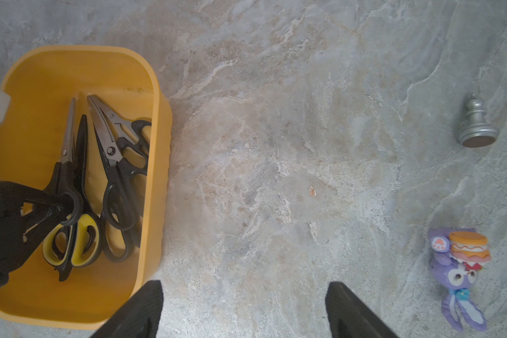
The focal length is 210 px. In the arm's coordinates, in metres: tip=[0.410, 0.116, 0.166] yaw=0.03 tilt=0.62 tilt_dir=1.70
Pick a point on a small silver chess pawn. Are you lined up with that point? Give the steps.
Small silver chess pawn: pixel (478, 134)
Where the gripper would land, going straight down: (253, 239)
Gap right in the image ≈ 0.235 m
Gap up in the image ≈ 0.107 m
Image right, in the arm's axes = (cos(yaw), sin(yaw)) = (cos(0.03), sin(0.03)) = (1.000, 0.030)
Image up, in the arm's axes = (-sin(yaw), cos(yaw)) = (-0.030, 1.000)
Move = gap right × image right + gap up × image up = 0.235 × (1.000, 0.030) + 0.107 × (-0.030, 1.000) = (0.232, 0.114) m
Target = tip + move = (0.410, 0.116) + (0.232, 0.114) = (0.642, 0.230) m
Distance to move = √(0.232² + 0.114²) = 0.258 m
Lined up (within 0.02 m)? 0.258 ≥ 0.02, so no
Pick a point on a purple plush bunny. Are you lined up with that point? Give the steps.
Purple plush bunny: pixel (456, 275)
Where the gripper would land, going straight down: (253, 239)
Gap right in the image ≈ 0.199 m
Gap up in the image ≈ -0.025 m
Image right, in the arm's axes = (cos(yaw), sin(yaw)) = (cos(0.03), sin(0.03)) = (1.000, 0.030)
Image up, in the arm's axes = (-sin(yaw), cos(yaw)) = (-0.030, 1.000)
Move = gap right × image right + gap up × image up = 0.199 × (1.000, 0.030) + (-0.025) × (-0.030, 1.000) = (0.200, -0.019) m
Target = tip + move = (0.410, 0.116) + (0.200, -0.019) = (0.610, 0.097) m
Distance to move = √(0.200² + (-0.019)²) = 0.201 m
Lined up (within 0.02 m)? 0.201 ≥ 0.02, so no
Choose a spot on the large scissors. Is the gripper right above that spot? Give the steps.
Large scissors: pixel (77, 233)
Where the gripper would land, going straight down: (253, 239)
Gap right in the image ≈ -0.203 m
Gap up in the image ≈ 0.006 m
Image right, in the arm's axes = (cos(yaw), sin(yaw)) = (cos(0.03), sin(0.03)) = (1.000, 0.030)
Image up, in the arm's axes = (-sin(yaw), cos(yaw)) = (-0.030, 1.000)
Move = gap right × image right + gap up × image up = -0.203 × (1.000, 0.030) + 0.006 × (-0.030, 1.000) = (-0.203, 0.000) m
Target = tip + move = (0.410, 0.116) + (-0.203, 0.000) = (0.207, 0.116) m
Distance to move = √((-0.203)² + 0.000²) = 0.203 m
Lined up (within 0.02 m)? 0.203 ≥ 0.02, so no
